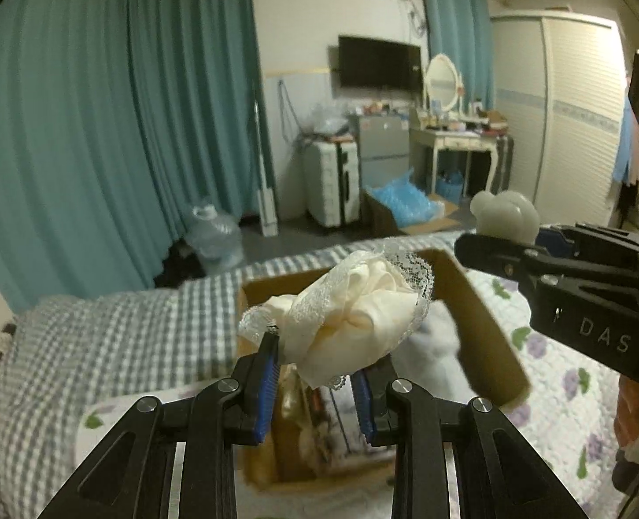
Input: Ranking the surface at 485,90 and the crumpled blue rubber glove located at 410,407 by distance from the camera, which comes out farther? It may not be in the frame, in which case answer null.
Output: null
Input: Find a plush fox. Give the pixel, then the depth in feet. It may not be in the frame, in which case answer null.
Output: null
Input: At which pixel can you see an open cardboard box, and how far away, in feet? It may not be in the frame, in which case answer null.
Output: 487,322, 0.7 feet
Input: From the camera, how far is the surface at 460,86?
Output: 6.0 feet.
